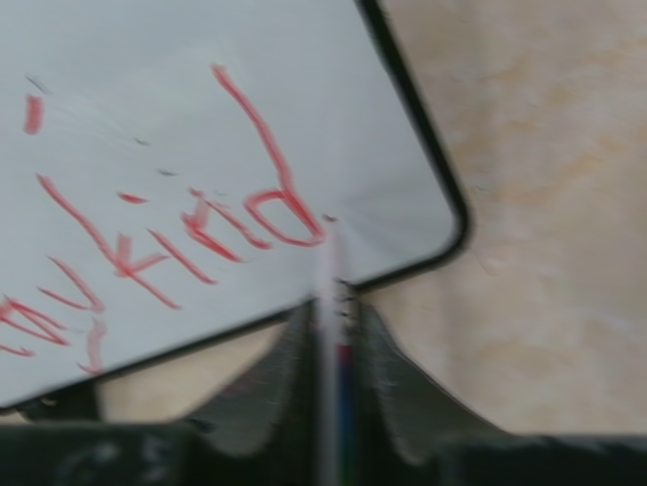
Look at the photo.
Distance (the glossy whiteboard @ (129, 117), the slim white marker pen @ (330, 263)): 8.5 cm
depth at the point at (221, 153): 19.8 cm
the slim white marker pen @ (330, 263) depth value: 17.0 cm
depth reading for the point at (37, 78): 18.4 cm
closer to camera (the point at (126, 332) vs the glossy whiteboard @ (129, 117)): the glossy whiteboard @ (129, 117)
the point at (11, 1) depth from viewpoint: 16.9 cm
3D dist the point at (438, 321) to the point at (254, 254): 8.7 cm
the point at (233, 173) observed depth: 20.3 cm
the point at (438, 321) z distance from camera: 24.9 cm
